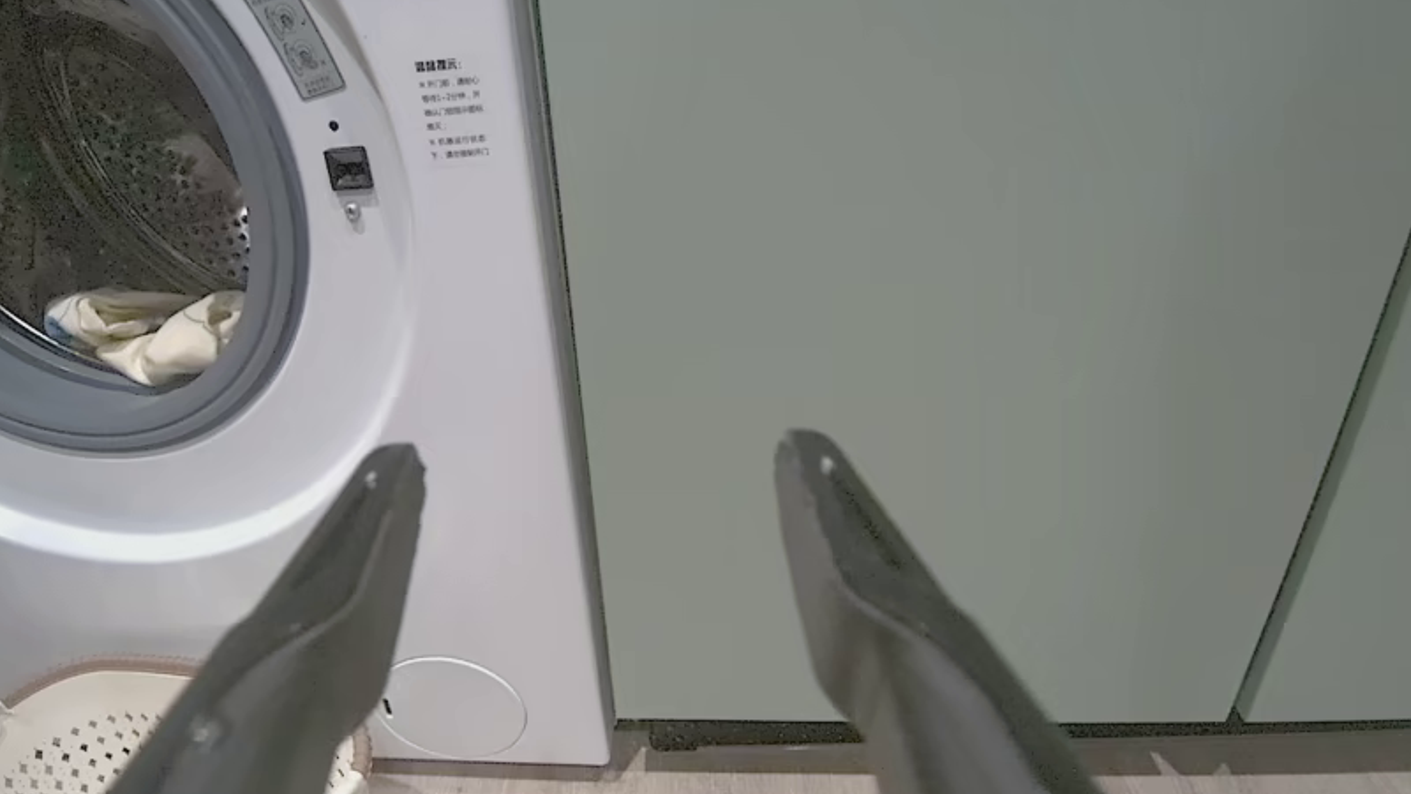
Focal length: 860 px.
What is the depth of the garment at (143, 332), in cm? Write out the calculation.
Actual span ≈ 6.8 cm
Edges: (142, 383), (145, 291)
Apparent span = √((145 − 142)² + (383 − 291)²) = 92 px
Depth = focal length × actual span / apparent span = 860 × 6.8 / 92 = 63.6 cm
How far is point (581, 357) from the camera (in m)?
0.472
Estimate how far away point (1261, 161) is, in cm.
39.8
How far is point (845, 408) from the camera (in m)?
0.476
